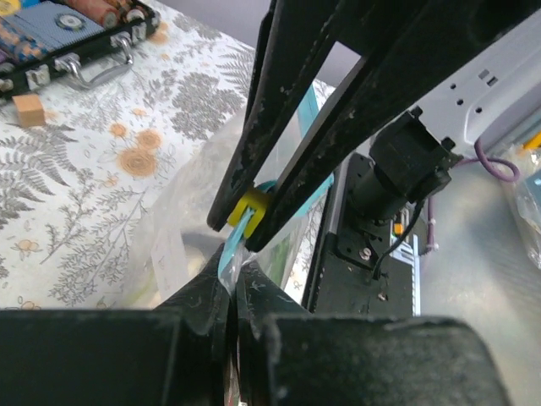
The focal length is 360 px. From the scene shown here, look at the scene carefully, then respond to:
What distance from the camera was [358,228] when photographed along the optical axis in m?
0.473

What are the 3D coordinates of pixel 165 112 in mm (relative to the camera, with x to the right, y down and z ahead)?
(-145, -123, 488)

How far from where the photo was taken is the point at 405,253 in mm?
494

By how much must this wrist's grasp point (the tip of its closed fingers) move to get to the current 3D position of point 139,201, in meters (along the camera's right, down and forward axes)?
(-0.130, -0.022, 0.241)

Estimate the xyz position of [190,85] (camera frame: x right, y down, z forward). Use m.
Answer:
(-0.122, -0.178, 0.544)

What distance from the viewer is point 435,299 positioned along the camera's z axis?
0.464m

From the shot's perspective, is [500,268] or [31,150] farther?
[500,268]

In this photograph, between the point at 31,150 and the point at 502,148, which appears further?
the point at 502,148

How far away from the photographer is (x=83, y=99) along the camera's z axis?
0.448 m

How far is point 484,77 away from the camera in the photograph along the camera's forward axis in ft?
1.175

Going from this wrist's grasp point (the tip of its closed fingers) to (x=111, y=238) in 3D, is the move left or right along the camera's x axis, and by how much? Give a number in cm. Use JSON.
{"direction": "left", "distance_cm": 14.5}

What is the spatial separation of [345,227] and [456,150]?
15.2 cm

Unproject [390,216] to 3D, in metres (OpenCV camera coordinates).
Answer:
(0.153, 0.017, 0.484)

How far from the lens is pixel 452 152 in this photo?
38.6cm

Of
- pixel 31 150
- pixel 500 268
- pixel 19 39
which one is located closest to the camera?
pixel 31 150

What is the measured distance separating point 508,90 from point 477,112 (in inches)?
1.16

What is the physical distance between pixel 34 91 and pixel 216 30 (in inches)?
14.13

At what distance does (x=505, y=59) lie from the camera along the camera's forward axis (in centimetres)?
34.8

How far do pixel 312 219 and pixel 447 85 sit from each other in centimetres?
20.9

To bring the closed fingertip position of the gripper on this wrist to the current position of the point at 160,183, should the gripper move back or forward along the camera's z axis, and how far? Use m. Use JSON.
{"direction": "forward", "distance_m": 0.266}

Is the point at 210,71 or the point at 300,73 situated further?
the point at 210,71

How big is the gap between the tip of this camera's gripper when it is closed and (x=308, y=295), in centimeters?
27.4

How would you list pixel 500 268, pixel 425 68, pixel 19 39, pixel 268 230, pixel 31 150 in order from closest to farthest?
pixel 425 68 → pixel 268 230 → pixel 31 150 → pixel 19 39 → pixel 500 268

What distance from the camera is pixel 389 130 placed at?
0.416 meters

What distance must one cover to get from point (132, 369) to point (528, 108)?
0.833 m

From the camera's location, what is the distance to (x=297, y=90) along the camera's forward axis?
8.2 cm
